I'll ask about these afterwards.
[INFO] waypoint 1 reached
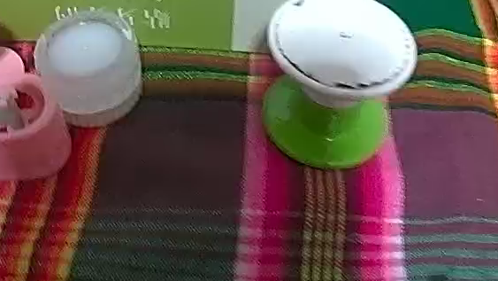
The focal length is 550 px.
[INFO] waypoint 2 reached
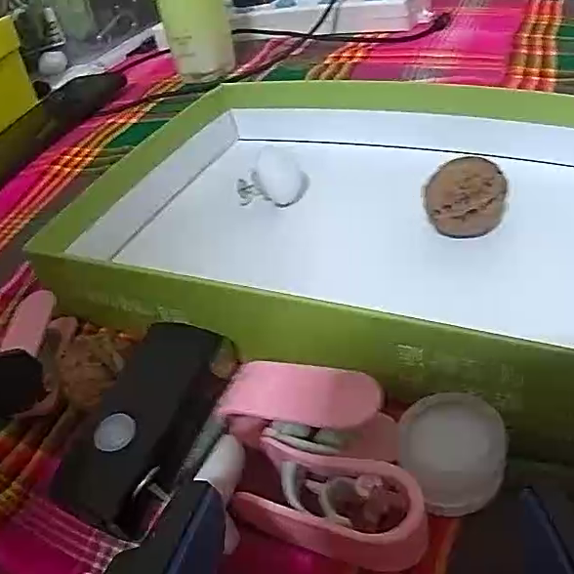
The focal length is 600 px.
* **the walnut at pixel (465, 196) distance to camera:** 209 mm
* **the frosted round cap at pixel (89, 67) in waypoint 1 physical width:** 26 mm
